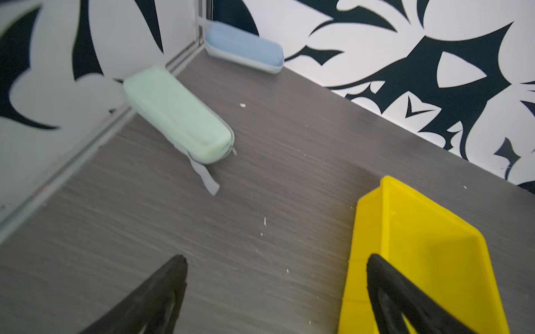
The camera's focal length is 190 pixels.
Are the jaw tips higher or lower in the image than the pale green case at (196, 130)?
In the image, the jaw tips appear lower than the pale green case at (196, 130).
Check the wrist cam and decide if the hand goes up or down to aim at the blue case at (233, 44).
In the picture, up.
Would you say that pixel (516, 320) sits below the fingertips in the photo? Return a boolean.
True.
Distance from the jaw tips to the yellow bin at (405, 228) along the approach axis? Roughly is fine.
Around 7 inches to go.
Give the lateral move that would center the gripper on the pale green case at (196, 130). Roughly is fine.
That's 4 inches to the left.
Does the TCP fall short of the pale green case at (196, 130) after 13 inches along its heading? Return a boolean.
False
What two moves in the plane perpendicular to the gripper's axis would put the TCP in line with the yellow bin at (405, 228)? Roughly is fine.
You'd move 10 inches to the right and 6 inches down.
